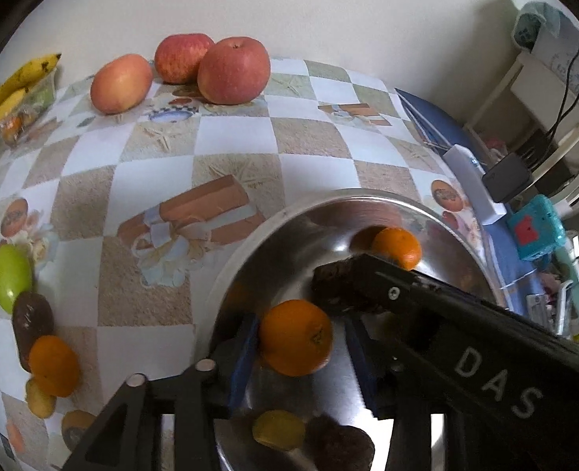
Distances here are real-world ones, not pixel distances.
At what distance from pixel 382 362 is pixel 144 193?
6.88 inches

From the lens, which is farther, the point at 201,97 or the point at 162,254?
the point at 201,97

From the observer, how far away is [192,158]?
170 millimetres

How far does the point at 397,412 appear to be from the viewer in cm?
4.9

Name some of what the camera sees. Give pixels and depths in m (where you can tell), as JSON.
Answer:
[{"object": "green fruit", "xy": [12, 281]}, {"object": "steel bowl", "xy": [280, 222], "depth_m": 0.129}, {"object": "dark fruit", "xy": [341, 451], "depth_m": 0.081}, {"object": "yellow fruit", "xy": [278, 429], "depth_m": 0.090}, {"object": "orange", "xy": [53, 366]}]

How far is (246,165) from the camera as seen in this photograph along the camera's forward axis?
0.175 metres

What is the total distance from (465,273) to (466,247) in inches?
0.89

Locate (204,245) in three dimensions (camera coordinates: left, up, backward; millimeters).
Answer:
(53, -6, -146)

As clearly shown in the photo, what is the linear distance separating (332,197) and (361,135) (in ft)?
0.413

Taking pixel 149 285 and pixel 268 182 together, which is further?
pixel 268 182

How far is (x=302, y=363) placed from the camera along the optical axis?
4.05 inches

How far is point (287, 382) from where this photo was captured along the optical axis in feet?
0.388

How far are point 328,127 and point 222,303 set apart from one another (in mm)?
197

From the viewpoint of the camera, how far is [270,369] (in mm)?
120

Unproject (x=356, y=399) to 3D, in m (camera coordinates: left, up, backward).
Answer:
(-0.041, -0.100, -0.121)

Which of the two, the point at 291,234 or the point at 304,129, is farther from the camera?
the point at 304,129

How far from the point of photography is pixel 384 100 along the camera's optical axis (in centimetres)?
30.6

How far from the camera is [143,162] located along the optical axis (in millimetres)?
160
